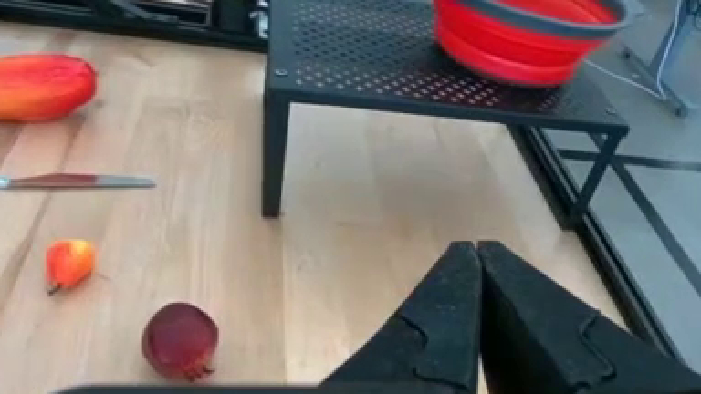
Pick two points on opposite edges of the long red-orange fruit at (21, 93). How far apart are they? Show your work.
True size: about 5.9 cm
Endpoints: (21, 55), (21, 121)
Size in pixels = 121 - 55 = 66 px
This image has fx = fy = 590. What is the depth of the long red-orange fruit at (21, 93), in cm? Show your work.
Distance = focal length * true size / size in pixels = 590 * 5.9 / 66 = 52.7 cm
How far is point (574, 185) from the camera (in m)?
0.647
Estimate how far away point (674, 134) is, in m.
2.787
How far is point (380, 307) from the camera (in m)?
0.477
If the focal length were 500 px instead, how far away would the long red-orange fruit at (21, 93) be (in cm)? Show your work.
Distance = focal length * true size / size in pixels = 500 * 5.9 / 66 = 44.7 cm
